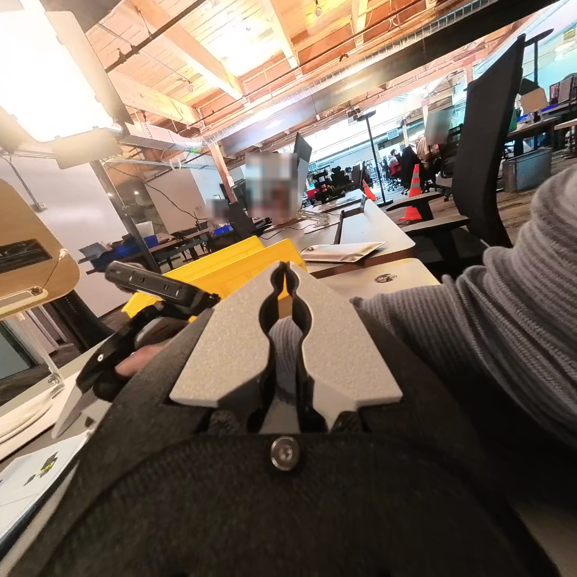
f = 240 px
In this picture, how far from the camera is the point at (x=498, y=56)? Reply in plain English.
From the viewpoint of this photo, the point at (x=498, y=56) is 189.1 in away.

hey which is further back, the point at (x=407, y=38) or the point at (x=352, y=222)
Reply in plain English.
Between the point at (x=352, y=222) and the point at (x=407, y=38), the one that lies farther from the camera is the point at (x=407, y=38).

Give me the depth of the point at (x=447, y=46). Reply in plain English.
Judging by eye, the point at (x=447, y=46) is 175.7 in from the camera.

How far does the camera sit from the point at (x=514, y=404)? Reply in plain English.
From the viewpoint of this photo, the point at (x=514, y=404) is 5.4 in away.

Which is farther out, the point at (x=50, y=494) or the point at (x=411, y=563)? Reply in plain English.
Of the point at (x=50, y=494) and the point at (x=411, y=563), the one with the larger depth is the point at (x=50, y=494).

